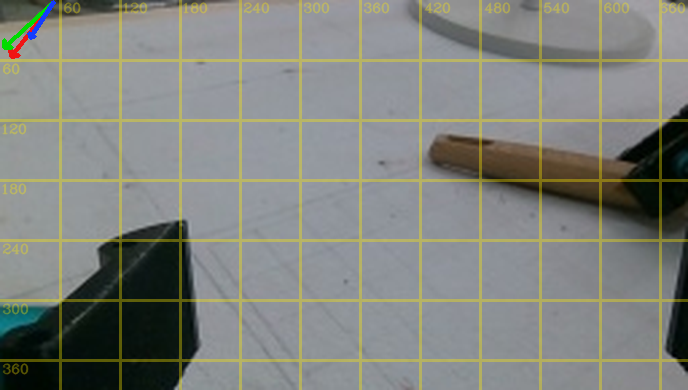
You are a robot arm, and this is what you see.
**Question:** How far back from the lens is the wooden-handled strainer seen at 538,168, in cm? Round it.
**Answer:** 28 cm

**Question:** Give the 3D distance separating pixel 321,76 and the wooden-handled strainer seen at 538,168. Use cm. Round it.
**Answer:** 17 cm

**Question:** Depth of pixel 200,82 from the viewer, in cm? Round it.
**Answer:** 36 cm

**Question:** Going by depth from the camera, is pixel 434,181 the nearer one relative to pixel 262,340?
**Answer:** No

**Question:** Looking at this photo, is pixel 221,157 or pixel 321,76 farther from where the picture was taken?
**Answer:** Pixel 321,76

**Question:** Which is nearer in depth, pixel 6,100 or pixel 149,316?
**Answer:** Pixel 149,316

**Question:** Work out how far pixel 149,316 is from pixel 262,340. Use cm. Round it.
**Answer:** 10 cm

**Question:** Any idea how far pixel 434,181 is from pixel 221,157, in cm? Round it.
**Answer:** 10 cm

